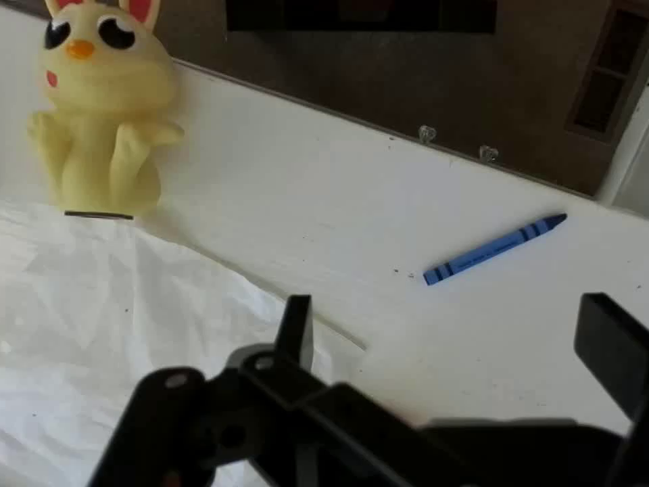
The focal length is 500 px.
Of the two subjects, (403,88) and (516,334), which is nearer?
(516,334)

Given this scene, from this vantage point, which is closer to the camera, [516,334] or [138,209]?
[138,209]

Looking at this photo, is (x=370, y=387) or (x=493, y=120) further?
(x=493, y=120)

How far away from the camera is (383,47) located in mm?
1005

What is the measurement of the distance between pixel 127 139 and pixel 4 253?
12.3 cm

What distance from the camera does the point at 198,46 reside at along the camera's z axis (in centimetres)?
103.3

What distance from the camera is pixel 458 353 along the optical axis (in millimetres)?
296

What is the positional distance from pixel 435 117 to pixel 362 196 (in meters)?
0.83

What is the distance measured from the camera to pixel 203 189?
0.28m

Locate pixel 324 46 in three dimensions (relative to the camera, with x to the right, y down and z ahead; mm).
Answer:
(2, -401, 1013)

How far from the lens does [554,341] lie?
0.952ft

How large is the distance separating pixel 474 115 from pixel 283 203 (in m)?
0.86

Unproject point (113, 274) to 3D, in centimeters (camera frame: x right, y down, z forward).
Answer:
(-12.0, 1.8, 29.2)

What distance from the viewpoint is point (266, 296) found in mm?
291

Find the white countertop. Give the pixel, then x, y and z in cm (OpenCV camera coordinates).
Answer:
(358,195), at (1.9, -2.6, 27.3)

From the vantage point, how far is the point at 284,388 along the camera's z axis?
0.10 meters

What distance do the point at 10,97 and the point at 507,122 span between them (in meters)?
0.96

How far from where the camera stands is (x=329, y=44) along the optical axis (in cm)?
101.1
